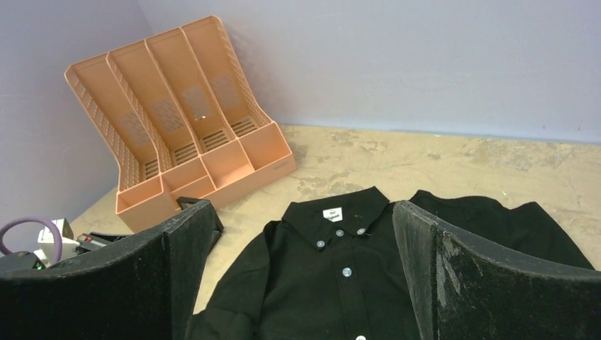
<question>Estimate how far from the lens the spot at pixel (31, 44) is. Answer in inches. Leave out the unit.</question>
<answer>24.3</answer>
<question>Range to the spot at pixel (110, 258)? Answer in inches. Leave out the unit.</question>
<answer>3.1</answer>
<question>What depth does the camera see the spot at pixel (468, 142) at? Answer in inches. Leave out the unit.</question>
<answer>22.5</answer>
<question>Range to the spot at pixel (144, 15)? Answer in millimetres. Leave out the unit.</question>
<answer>806</answer>
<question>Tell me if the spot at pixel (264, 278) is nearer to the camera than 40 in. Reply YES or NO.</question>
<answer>YES</answer>
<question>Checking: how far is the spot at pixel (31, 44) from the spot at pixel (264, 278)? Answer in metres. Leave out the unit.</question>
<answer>0.672</answer>
